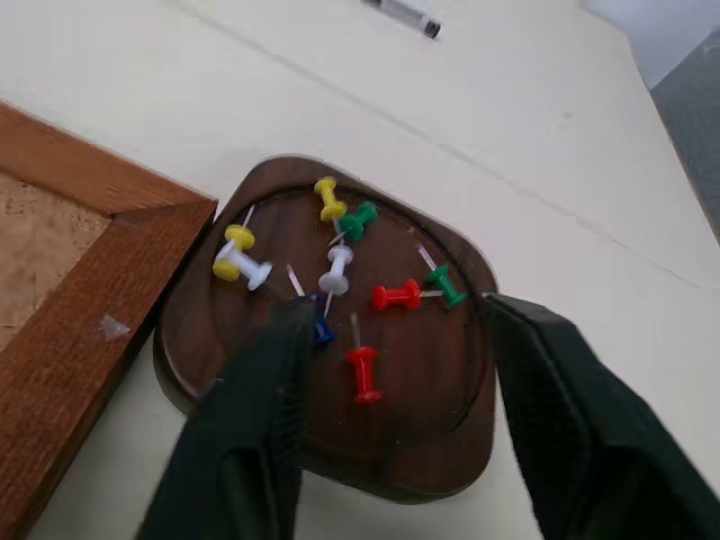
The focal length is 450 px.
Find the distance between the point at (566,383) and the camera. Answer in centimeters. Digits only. 6.5
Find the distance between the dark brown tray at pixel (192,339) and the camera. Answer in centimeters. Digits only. 10.7
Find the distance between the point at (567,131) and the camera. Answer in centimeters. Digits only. 30.7
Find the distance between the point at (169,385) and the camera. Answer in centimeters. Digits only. 10.2
